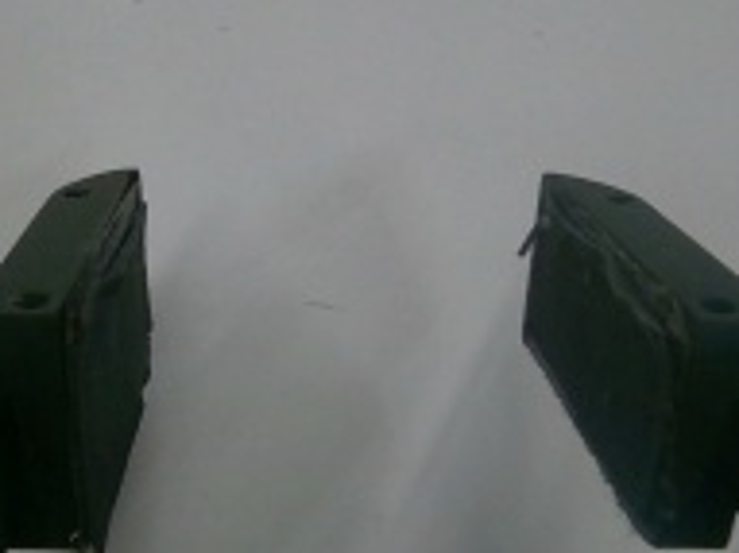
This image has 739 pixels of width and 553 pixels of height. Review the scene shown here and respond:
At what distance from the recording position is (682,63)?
0.529ft

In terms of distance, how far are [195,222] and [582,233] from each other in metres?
0.060

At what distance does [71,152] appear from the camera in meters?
0.125

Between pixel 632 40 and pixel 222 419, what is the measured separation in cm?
10.3

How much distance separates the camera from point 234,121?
0.440 feet

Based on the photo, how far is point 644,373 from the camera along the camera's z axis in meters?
0.083

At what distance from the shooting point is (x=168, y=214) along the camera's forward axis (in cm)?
12.7

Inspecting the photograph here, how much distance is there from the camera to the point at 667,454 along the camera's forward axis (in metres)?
0.080

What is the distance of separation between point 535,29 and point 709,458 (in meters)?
0.097

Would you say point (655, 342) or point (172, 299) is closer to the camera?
point (655, 342)

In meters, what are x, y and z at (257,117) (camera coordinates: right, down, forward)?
(-0.019, -0.026, 0.135)

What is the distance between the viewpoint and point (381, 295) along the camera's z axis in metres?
0.132

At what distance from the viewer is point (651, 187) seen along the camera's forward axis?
0.496 ft

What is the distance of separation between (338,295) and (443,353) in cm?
1.8

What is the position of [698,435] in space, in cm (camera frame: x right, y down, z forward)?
(2.9, 1.4, 7.9)

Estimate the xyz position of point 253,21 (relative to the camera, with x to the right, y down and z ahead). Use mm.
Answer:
(-20, -43, 140)

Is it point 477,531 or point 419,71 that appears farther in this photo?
point 419,71

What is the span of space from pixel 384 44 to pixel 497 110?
0.074ft

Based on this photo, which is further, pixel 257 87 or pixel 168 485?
pixel 257 87

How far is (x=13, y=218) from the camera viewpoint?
0.394 feet

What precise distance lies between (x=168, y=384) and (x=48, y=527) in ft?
0.149

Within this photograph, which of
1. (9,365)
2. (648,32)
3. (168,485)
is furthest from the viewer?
(648,32)

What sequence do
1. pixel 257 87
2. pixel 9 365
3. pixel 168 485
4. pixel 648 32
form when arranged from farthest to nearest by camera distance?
pixel 648 32 → pixel 257 87 → pixel 168 485 → pixel 9 365
